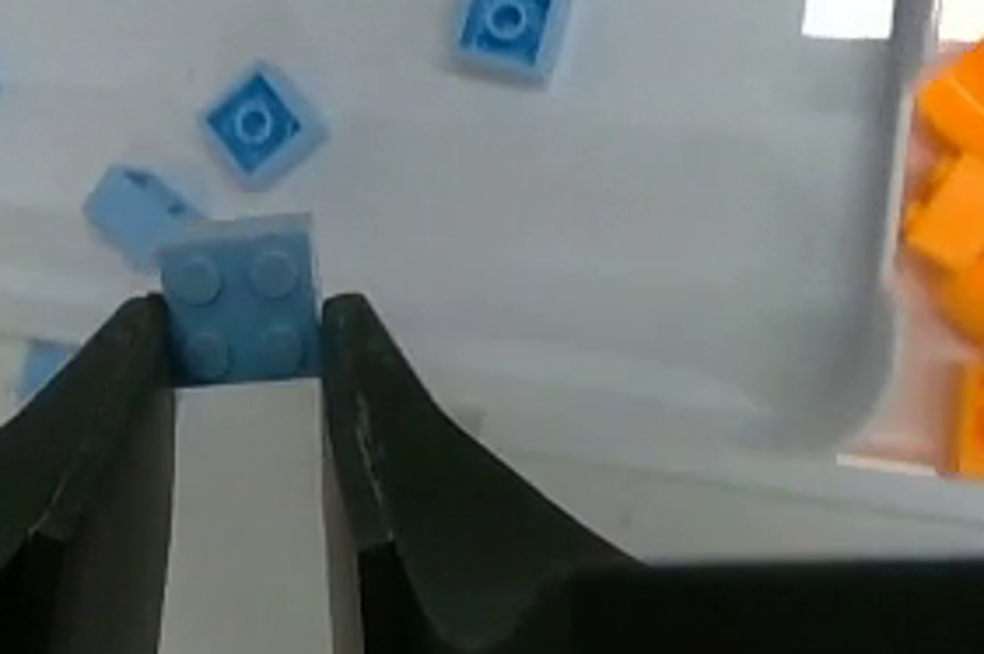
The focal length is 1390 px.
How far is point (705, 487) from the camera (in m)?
0.225
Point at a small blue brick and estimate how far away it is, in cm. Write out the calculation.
Position in the image: (232, 278)
Edge pixels: (233, 223), (247, 380)
Span in the image = sqrt((247 - 233)^2 + (380 - 223)^2) = 158 px
Actual span: about 1.6 cm
Depth = focal length * actual span / span in the image = 1390 * 1.6 / 158 = 14.1 cm
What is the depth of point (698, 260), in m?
0.224
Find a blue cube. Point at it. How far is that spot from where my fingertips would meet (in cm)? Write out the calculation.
Where the fingertips would meet: at (249, 326), depth: about 14.9 cm
Blue cube: at (264, 127), depth: about 24.0 cm
Ahead = object depth - fingertip depth = 24.0 - 14.9 = 9.1 cm
Right of the fingertips: about -0.1 cm
Down from the fingertips: about -2.3 cm
Straight-line distance = sqrt(ahead^2 + right^2 + down^2) = sqrt(9.1^2 + (-0.1)^2 + (-2.3)^2) = 9.4 cm
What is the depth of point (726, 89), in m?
0.223
